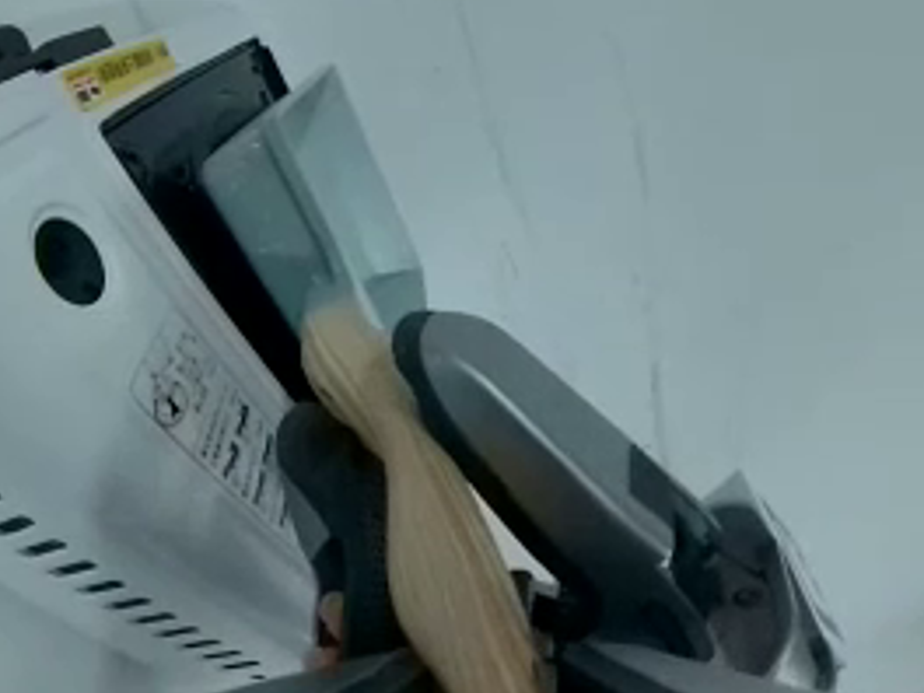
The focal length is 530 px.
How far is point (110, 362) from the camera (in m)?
0.118
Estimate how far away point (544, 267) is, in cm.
47.1
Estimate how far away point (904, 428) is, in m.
0.732
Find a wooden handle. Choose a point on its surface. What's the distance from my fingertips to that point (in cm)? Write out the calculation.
Where the fingertips would meet: pixel (521, 639), depth ≈ 11.0 cm
Wooden handle: pixel (463, 624), depth ≈ 9.5 cm
Forward = object depth - fingertip depth = 9.5 - 11.0 = -1.5 cm
Right of the fingertips ≈ -1.2 cm
Down from the fingertips ≈ -1.0 cm
Straight-line distance = √(forward² + right² + down²) = √((-1.5)² + (-1.2)² + (-1.0)²) = 2.2 cm
